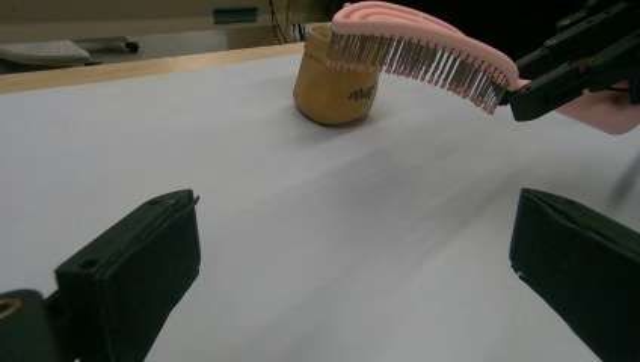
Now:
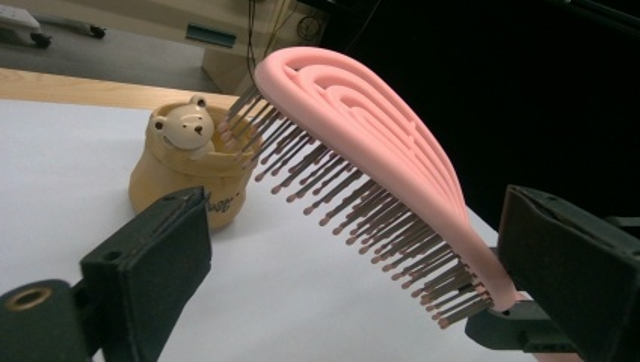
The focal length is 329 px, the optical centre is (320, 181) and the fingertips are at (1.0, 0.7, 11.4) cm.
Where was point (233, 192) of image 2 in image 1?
[373, 81]
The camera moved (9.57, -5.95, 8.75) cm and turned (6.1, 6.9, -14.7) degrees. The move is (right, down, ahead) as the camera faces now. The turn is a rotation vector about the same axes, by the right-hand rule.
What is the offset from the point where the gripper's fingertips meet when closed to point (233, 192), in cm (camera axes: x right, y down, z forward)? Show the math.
Same point in image 1: (373, 81)
Lens distortion: small
With the camera's turn undone = (373, 81) rotated by (-6.1, -6.9, 14.7) degrees = (351, 130)
Parallax in x = 351 − 233 = 118 px
Pixels from centre = 351 − 320 = 31 px
Depth = (focal length × move right − pixels from centre × move ahead) / parallax = (329 × 9.57 − 31 × 8.75) / 118 = (3148.53 − 271.25) / 118 = 2877.28 / 118 = 24.4 cm
Right of the camera = (x − centre x) × depth / focal length = (233 − 320) × 24.4 / 329 = -6.5 cm
Down from the camera = (y − centre y) × depth / focal length = (192 − 181) × 24.4 / 329 = 0.8 cm
From the fingertips = (right, down, depth) − fingertips = (-6.5, 0.8, 24.4) − (1.0, 0.7, 11.4) = (-7.5, 0.1, 13.0) cm
If I closed now, would that point be between the fingertips? no
